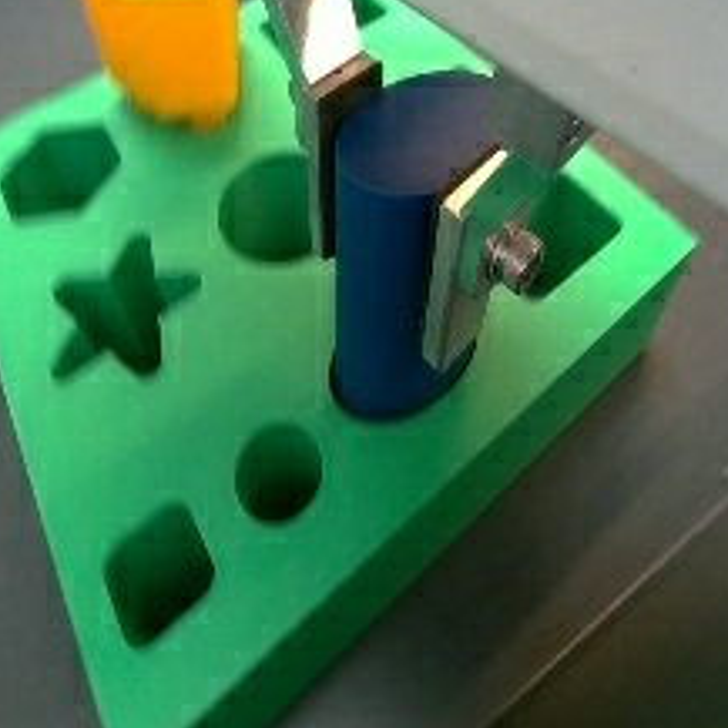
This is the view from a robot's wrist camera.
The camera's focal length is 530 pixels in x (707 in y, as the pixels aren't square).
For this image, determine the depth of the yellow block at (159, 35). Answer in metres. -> 0.205 metres
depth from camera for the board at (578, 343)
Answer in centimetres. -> 18.1 centimetres
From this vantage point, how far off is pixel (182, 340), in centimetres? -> 18.6 centimetres
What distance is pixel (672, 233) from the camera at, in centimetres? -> 20.4 centimetres
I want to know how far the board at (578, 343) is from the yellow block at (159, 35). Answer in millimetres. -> 180 millimetres
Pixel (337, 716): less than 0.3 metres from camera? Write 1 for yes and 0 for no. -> 1
